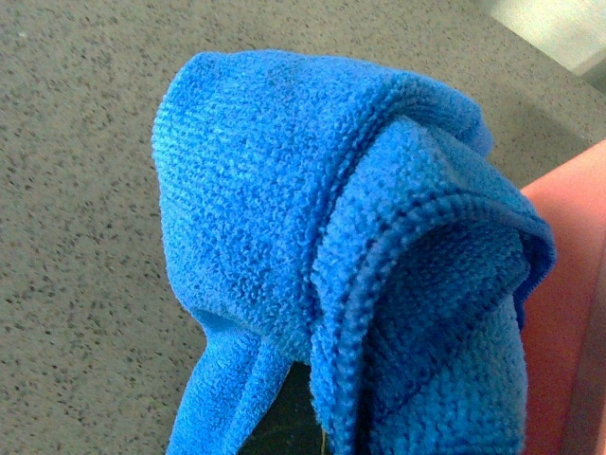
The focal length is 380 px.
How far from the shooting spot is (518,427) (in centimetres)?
6.4

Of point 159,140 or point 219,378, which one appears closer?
point 159,140

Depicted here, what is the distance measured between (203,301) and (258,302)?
19mm

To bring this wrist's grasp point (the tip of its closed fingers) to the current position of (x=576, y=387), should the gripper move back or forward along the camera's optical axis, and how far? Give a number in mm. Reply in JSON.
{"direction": "forward", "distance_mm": 24}

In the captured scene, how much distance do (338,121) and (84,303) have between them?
16.7cm

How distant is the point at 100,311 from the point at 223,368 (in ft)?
0.32

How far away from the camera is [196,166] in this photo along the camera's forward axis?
79 mm

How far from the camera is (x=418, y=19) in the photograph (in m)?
0.29

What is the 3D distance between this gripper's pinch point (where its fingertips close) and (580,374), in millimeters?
92

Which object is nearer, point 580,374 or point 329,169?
point 329,169

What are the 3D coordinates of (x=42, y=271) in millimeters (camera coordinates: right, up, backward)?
(-124, -19, -178)

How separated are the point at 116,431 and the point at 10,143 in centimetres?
15.2

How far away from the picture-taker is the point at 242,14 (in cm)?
25.1

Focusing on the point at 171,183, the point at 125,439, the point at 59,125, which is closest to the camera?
the point at 171,183

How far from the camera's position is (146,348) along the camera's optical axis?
0.588 ft

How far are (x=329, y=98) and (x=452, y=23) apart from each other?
297mm

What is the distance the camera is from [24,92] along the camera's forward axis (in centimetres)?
20.0

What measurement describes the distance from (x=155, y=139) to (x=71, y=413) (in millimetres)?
143

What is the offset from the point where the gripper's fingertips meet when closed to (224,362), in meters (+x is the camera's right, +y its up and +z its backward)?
(-0.032, -0.017, -0.014)

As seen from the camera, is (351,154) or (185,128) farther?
(185,128)

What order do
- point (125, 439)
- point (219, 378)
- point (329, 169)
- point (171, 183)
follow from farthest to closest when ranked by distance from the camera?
point (125, 439) > point (219, 378) > point (171, 183) > point (329, 169)

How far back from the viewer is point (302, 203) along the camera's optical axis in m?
0.06

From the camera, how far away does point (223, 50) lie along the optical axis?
0.24 m

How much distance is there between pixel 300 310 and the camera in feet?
0.20

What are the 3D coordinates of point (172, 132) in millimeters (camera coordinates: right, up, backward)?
(-30, 23, -87)

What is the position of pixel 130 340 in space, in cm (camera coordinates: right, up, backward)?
(-8.2, -5.2, -17.8)

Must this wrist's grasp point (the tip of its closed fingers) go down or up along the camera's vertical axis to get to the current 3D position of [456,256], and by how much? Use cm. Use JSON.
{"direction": "up", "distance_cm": 1.8}
